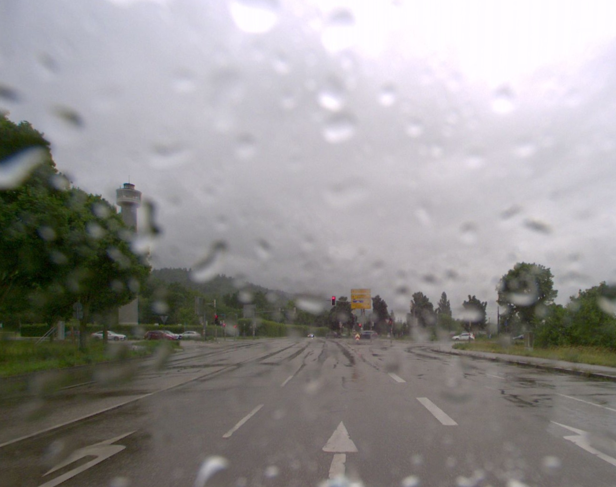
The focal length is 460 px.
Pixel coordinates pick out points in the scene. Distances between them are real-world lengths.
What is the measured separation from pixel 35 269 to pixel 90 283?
5.20 meters

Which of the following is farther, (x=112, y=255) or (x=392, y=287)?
(x=392, y=287)

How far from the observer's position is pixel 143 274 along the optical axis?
35.1 metres

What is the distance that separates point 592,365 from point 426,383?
9565 millimetres

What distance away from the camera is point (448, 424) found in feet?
22.5

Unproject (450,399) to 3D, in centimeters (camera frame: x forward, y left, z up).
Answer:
(919, -309, -328)

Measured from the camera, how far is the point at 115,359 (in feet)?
81.7

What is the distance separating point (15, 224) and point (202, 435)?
1902 cm

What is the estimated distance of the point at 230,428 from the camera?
7093mm

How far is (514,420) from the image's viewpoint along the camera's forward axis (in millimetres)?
6870

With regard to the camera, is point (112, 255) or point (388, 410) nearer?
point (388, 410)

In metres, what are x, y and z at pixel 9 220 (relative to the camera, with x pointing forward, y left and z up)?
(21.84, 12.34, 0.72)

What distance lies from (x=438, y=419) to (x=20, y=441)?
6.33 m

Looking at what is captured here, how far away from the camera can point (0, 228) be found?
21.6 m

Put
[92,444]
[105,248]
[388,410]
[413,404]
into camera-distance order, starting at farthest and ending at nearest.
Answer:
[105,248]
[413,404]
[388,410]
[92,444]

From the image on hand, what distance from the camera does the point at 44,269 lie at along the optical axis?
27573 millimetres

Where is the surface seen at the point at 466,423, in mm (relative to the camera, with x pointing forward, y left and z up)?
(6655, -2511, -2775)

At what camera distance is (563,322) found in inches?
1546

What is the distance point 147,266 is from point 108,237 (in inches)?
154

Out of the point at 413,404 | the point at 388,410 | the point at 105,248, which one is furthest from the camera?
the point at 105,248

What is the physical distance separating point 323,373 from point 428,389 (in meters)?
5.41

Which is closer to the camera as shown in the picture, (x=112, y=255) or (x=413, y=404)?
(x=413, y=404)

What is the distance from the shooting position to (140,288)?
34.5m
